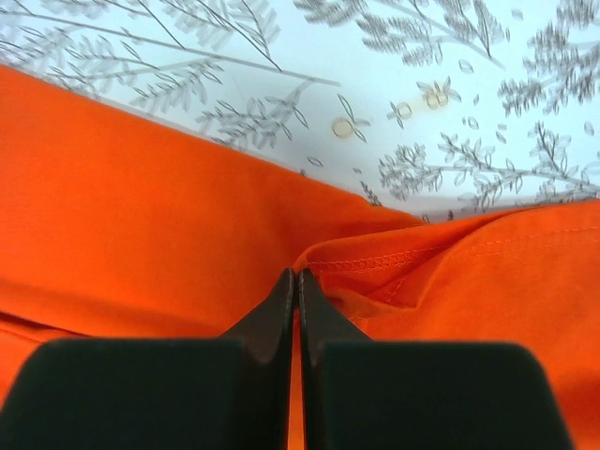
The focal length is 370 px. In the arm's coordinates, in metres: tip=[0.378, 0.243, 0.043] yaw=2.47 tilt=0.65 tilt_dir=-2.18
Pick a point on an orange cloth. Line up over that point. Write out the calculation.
Orange cloth: pixel (146, 230)
Going straight down, the gripper lands at: (300, 258)
Offset right in the image ≈ -0.073 m
Offset up in the image ≈ 0.013 m
Image right, in the arm's axes = (cos(yaw), sin(yaw)) = (cos(2.47), sin(2.47)) = (-0.783, 0.622)
Image up, in the arm's axes = (-sin(yaw), cos(yaw)) = (-0.622, -0.783)
Move = offset right × image right + offset up × image up = -0.073 × (-0.783, 0.622) + 0.013 × (-0.622, -0.783) = (0.049, -0.056) m
Target = tip + move = (0.378, 0.243) + (0.049, -0.056) = (0.427, 0.187) m
Length of the move = √(0.049² + (-0.056)²) = 0.074 m
Lined up before the move (within 0.02 m)? 0.074 ≥ 0.02, so no
